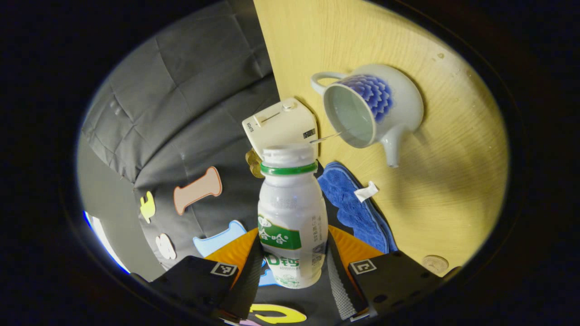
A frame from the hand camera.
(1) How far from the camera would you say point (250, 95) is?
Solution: Around 44.3 cm.
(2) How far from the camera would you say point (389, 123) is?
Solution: Around 8.4 cm.
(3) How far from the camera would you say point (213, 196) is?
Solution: Around 53.1 cm.
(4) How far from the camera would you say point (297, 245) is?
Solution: Around 9.0 cm.
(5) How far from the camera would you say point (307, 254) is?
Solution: Around 9.4 cm.
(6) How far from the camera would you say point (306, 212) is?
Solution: Around 9.1 cm.
